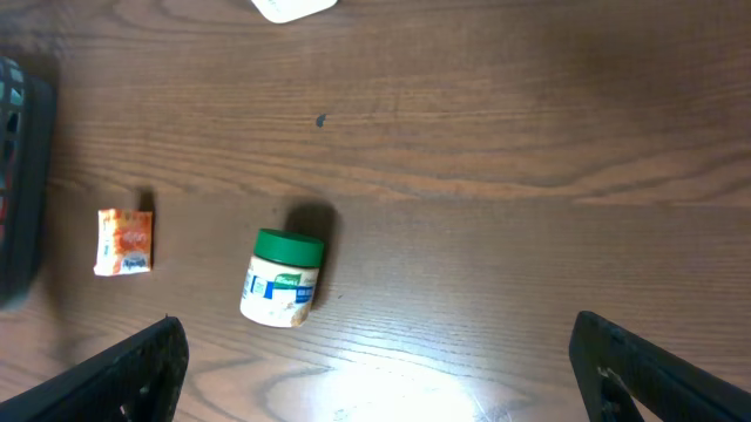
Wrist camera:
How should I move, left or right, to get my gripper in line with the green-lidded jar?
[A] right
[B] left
B

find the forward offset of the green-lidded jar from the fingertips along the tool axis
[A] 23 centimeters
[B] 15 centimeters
A

